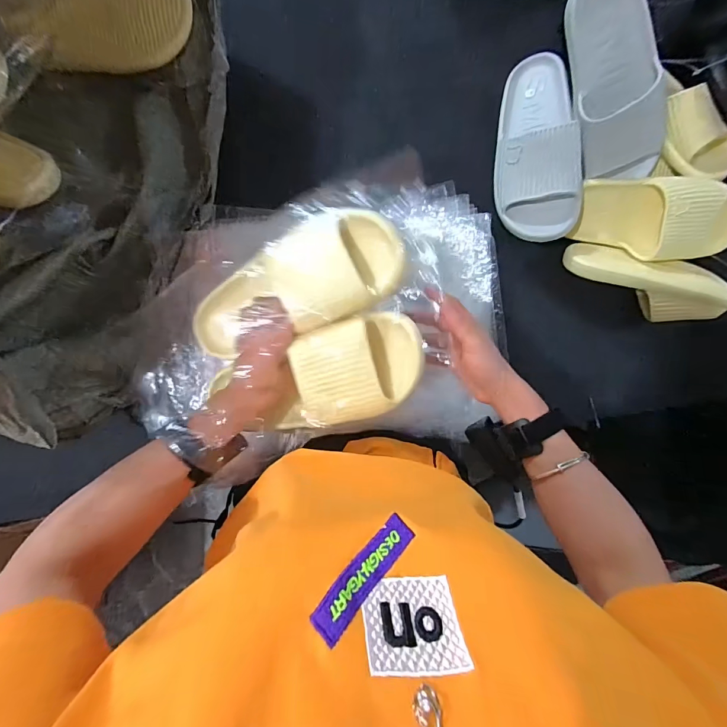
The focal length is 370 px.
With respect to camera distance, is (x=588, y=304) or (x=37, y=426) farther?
(x=588, y=304)

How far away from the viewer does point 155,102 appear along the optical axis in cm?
47.0

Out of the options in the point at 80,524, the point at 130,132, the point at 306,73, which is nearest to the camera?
the point at 80,524

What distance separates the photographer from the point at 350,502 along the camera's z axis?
216 mm

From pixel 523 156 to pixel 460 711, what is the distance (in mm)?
590

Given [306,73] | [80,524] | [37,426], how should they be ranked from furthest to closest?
[306,73]
[37,426]
[80,524]

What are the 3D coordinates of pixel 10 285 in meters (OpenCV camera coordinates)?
(-0.364, -0.080, 0.382)

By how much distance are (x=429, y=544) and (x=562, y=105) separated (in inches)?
24.70

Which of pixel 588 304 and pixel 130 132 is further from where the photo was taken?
pixel 588 304

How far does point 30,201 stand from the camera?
40.0 cm

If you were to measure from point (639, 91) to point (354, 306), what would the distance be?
491mm

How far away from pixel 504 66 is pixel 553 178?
212 mm

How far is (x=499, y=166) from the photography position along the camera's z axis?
0.55 m

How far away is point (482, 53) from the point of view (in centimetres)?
56.3

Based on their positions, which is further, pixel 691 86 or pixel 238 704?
pixel 691 86

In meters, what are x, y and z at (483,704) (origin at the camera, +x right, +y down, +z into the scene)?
(0.045, 0.126, 0.137)

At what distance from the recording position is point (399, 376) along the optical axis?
0.37m

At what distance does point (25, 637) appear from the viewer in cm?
18.9

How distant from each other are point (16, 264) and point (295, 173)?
1.191ft

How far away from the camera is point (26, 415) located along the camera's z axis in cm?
35.0

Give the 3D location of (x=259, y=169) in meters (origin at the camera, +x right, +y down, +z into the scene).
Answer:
(-0.153, -0.285, 0.543)

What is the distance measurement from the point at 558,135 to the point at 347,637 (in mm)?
597

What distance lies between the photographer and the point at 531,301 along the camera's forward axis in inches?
23.36
